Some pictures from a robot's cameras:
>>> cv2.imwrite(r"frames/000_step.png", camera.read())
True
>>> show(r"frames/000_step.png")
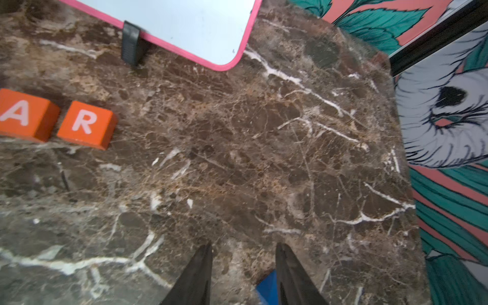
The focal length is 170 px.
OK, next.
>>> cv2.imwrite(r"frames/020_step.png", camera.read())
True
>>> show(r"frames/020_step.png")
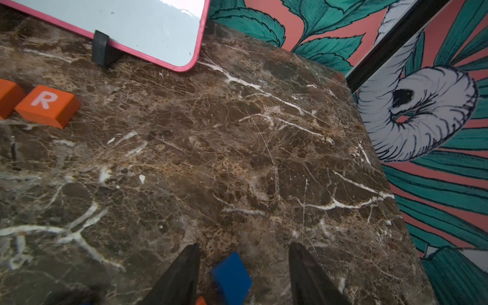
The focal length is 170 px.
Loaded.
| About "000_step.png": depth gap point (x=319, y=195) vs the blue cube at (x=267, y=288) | 5.4 cm. |
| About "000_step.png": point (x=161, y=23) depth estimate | 15.2 cm. |
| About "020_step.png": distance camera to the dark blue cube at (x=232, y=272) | 14.7 cm. |
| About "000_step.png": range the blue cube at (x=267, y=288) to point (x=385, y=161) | 27.8 cm. |
